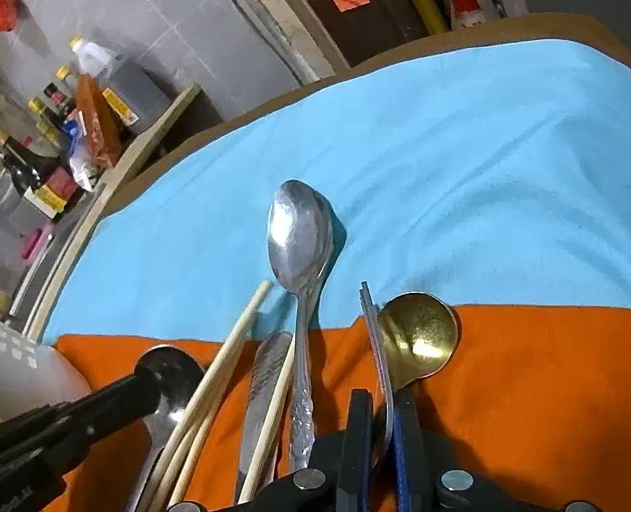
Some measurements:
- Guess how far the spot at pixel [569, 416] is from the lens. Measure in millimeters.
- I'd estimate 89 millimeters.
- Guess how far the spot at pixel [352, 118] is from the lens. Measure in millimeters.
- I'd estimate 205 millimeters.
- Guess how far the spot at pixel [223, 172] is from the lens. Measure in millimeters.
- I'd estimate 256 millimeters.
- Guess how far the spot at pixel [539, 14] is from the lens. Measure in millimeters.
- I'd estimate 185 millimeters.
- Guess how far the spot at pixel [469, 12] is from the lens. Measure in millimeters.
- I'd estimate 1203 millimeters.
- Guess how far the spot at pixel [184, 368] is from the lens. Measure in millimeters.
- I'd estimate 176 millimeters.
